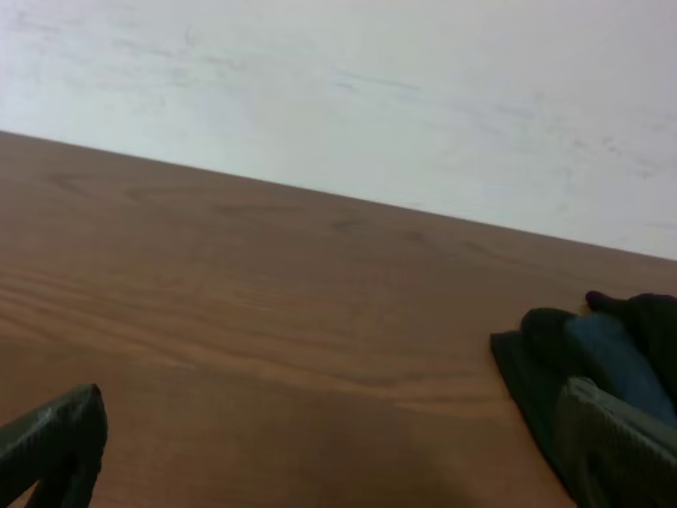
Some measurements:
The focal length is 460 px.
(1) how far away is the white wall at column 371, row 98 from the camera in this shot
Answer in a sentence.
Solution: I'd say 54 cm.
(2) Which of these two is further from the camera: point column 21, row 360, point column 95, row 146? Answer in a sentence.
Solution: I think point column 95, row 146.
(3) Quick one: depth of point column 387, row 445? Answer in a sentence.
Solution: It's about 29 cm away.
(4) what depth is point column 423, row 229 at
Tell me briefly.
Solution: Close to 58 cm.
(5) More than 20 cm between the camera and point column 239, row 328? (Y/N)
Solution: Y.
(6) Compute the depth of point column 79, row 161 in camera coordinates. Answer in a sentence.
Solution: I'd estimate 55 cm.
